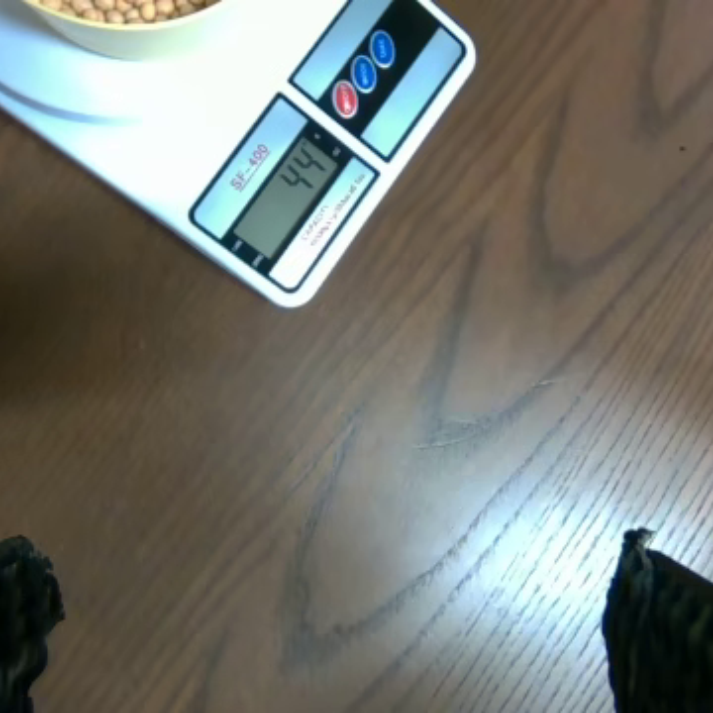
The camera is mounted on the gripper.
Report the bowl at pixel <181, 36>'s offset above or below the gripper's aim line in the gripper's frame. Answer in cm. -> The up/down offset of the bowl at pixel <181, 36> from the tool axis, in the gripper frame, is 7.4 cm up.
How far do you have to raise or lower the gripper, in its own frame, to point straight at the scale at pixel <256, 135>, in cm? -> The TCP, moving up or down in gripper coordinates to center on the scale at pixel <256, 135>, needs to go 3.7 cm up.
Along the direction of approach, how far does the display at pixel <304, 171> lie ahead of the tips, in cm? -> 21.3 cm from the fingertips.
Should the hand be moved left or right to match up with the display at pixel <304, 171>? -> Left, that's it.
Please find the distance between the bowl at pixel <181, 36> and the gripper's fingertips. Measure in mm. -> Around 204 mm, I'd say.
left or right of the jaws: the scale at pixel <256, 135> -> My answer: left.
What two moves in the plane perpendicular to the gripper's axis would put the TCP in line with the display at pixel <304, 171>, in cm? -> The gripper should go 1.4 cm left and 2.2 cm up.
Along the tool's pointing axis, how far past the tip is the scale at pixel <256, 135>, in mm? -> The scale at pixel <256, 135>: 214 mm.
